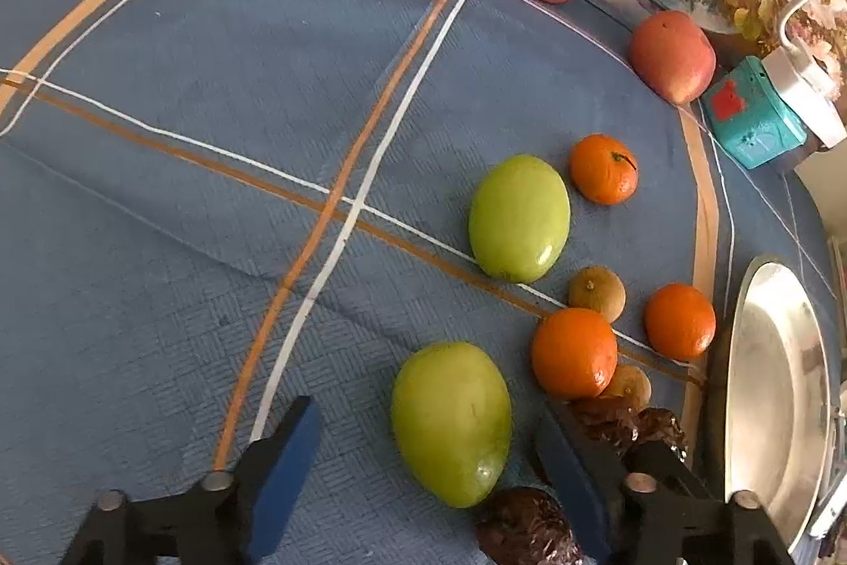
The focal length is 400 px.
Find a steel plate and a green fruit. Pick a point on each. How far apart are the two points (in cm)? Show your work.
Steel plate: at (755, 412), depth ≈ 20.5 cm
Green fruit: at (451, 403), depth ≈ 10.9 cm
Gap across the image ≈ 24.2 cm
Depth gap = 20.5 − 10.9 = 9.6 cm
Total distance = √(gap across the image² + depth gap²) = √(24.2² + 9.6²) = 26.0 cm
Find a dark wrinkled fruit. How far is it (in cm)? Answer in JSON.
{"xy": [523, 531], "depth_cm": 11.1}
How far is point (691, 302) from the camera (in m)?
0.159
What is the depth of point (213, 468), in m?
0.111
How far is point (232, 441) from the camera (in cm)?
11.5
